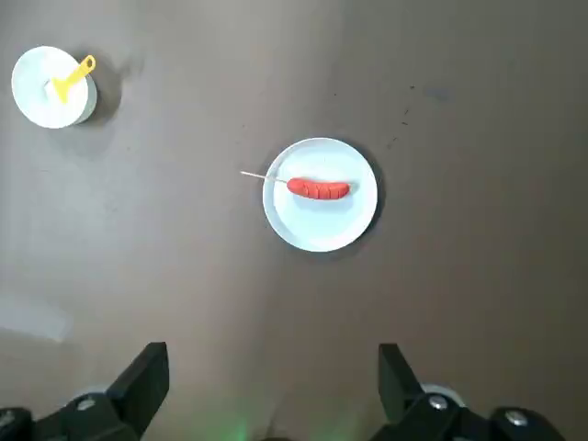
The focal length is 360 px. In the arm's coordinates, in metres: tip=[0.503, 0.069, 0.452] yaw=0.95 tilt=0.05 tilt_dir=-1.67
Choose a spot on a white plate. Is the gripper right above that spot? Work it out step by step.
White plate: pixel (313, 225)
Going straight down, the gripper lands at: (303, 216)
Offset right in the picture ≈ 0.018 m
Offset up in the picture ≈ -0.014 m
Picture right, in the arm's axes = (cos(yaw), sin(yaw)) = (cos(0.95), sin(0.95)) = (0.582, 0.813)
Picture up, in the arm's axes = (-sin(yaw), cos(yaw)) = (-0.813, 0.582)
Move = offset right * picture right + offset up * picture up = 0.018 * (0.582, 0.813) + (-0.014) * (-0.813, 0.582) = (0.022, 0.006) m
Goal = tip + move = (0.503, 0.069) + (0.022, 0.006) = (0.525, 0.075) m
Distance to move = sqrt(0.022^2 + 0.006^2) = 0.023 m
Lined up (within 0.02 m)? 0.023 >= 0.02, so no
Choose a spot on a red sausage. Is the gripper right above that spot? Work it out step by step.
Red sausage: pixel (310, 188)
Going straight down, the gripper lands at: (303, 216)
Offset right in the picture ≈ 0.013 m
Offset up in the picture ≈ 0.049 m
Picture right, in the arm's axes = (cos(yaw), sin(yaw)) = (cos(0.95), sin(0.95)) = (0.582, 0.813)
Picture up, in the arm's axes = (-sin(yaw), cos(yaw)) = (-0.813, 0.582)
Move = offset right * picture right + offset up * picture up = 0.013 * (0.582, 0.813) + 0.049 * (-0.813, 0.582) = (-0.032, 0.039) m
Goal = tip + move = (0.503, 0.069) + (-0.032, 0.039) = (0.471, 0.108) m
Distance to move = sqrt((-0.032)^2 + 0.039^2) = 0.050 m
Lined up (within 0.02 m)? 0.050 >= 0.02, so no
